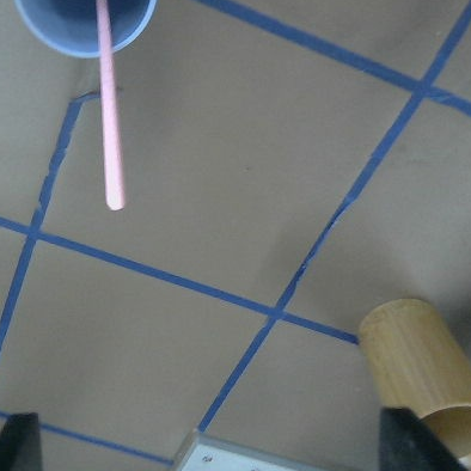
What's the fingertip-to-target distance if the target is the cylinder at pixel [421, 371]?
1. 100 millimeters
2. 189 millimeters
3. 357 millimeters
3. 357 millimeters
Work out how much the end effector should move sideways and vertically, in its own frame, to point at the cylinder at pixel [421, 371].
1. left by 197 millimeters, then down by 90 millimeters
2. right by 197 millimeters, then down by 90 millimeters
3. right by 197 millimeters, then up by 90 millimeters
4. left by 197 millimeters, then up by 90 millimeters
2. right by 197 millimeters, then down by 90 millimeters
